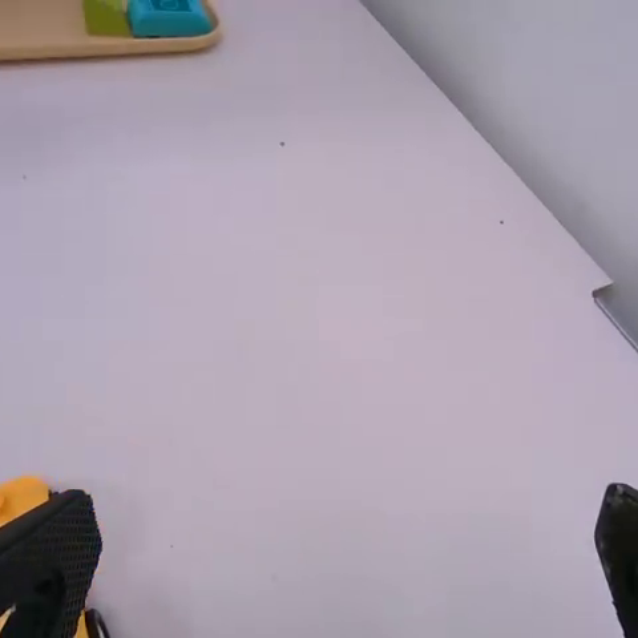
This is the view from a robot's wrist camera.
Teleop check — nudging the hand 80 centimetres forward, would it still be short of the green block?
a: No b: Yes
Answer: a
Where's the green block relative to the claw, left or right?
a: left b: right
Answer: a
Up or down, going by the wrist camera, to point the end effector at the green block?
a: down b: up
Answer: b
